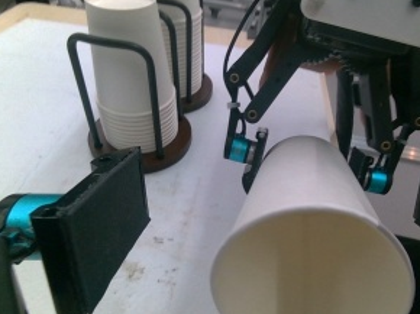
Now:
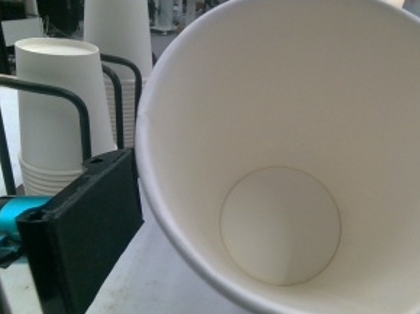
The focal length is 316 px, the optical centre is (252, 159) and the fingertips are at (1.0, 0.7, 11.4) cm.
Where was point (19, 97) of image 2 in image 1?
[92, 48]
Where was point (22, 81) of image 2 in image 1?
[95, 37]
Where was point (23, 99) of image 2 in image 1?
[96, 50]
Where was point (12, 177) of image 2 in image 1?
[93, 117]
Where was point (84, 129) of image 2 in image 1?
[152, 77]
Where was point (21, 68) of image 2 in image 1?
[91, 23]
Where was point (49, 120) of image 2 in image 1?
[121, 69]
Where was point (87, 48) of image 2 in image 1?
out of view
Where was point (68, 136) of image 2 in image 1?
[137, 83]
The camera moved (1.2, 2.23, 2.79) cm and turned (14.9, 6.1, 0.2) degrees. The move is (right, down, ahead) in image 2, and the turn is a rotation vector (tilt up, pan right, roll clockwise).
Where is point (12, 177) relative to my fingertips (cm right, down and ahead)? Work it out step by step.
In image 1: (93, 117)
Lens distortion: small
With the camera's turn undone = (93, 117) rotated by (-14.9, -6.1, -0.2) degrees = (48, 200)
Parallax in x = 48 − 12 = 36 px
Pixels from centre = 48 − 252 = -204 px
Depth = (focal length × move right − pixels from centre × move ahead) / parallax = (316 × 1.2 − (-204) × 2.79) / 36 = (379.2 − (-569.16)) / 36 = 948.36 / 36 = 26.3 cm
Right of the camera ≈ -20.2 cm
Down from the camera ≈ 1.5 cm
From the fingertips = (right, down, depth) − fingertips = (-20.2, 1.5, 26.3) − (1.0, 0.7, 11.4) = (-21.2, 0.8, 14.9) cm
Would the fingertips close on that exact spot? no
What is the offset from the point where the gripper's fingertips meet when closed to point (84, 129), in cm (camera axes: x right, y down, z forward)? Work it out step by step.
In image 1: (152, 77)
Lens distortion: small
With the camera's turn undone = (152, 77) rotated by (-14.9, -6.1, -0.2) degrees = (117, 160)
Parallax in x = 117 − 84 = 33 px
Pixels from centre = 117 − 252 = -135 px
Depth = (focal length × move right − pixels from centre × move ahead) / parallax = (316 × 1.2 − (-135) × 2.79) / 33 = (379.2 − (-376.65)) / 33 = 755.85 / 33 = 22.9 cm
Right of the camera = (x − centre x) × depth / focal length = (84 − 252) × 22.9 / 316 = -12.2 cm
Down from the camera = (y − centre y) × depth / focal length = (129 − 159) × 22.9 / 316 = -2.2 cm
From the fingertips = (right, down, depth) − fingertips = (-12.2, -2.2, 22.9) − (1.0, 0.7, 11.4) = (-13.2, -2.9, 11.5) cm
Would the fingertips close on that exact spot? no
